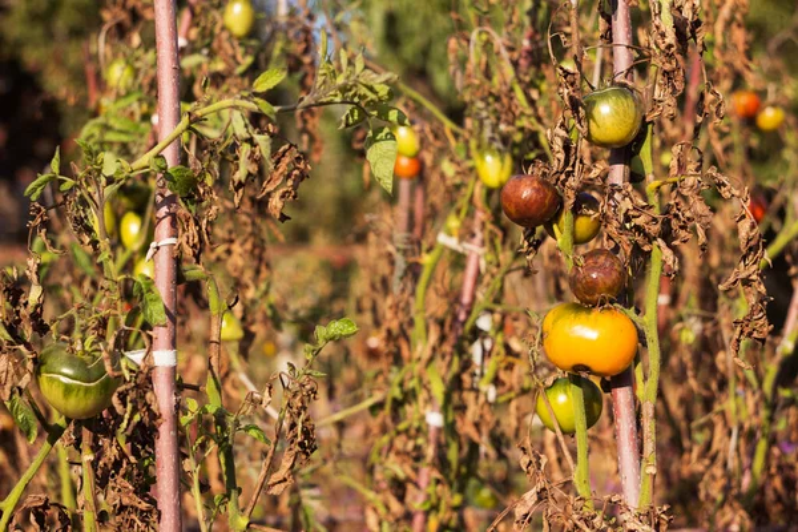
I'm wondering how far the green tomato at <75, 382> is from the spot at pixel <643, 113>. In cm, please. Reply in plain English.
A straight line from the spot at pixel <643, 113> to the green tomato at <75, 382> would be 49.0 centimetres long.
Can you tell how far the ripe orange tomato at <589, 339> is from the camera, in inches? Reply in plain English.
The ripe orange tomato at <589, 339> sits 45.3 inches from the camera.
